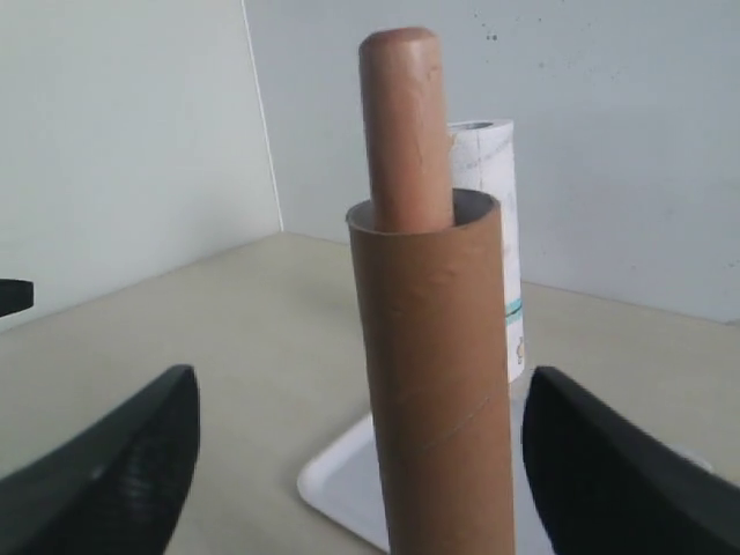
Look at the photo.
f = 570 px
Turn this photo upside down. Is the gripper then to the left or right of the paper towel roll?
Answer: right
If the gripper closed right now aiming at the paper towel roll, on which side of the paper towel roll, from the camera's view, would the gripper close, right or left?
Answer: left
